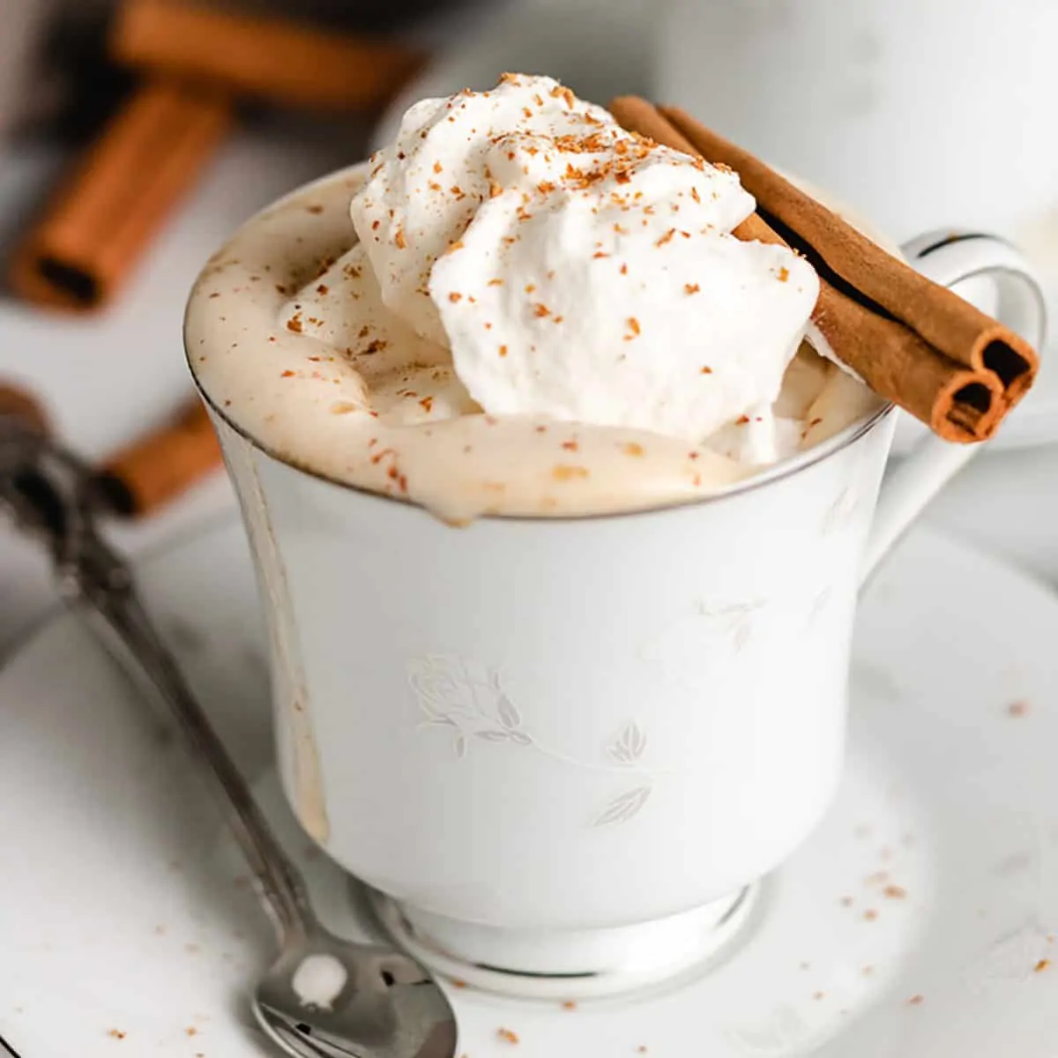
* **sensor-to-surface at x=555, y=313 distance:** 276 millimeters
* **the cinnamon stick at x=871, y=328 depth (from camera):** 284 millimeters
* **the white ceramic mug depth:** 289 millimeters
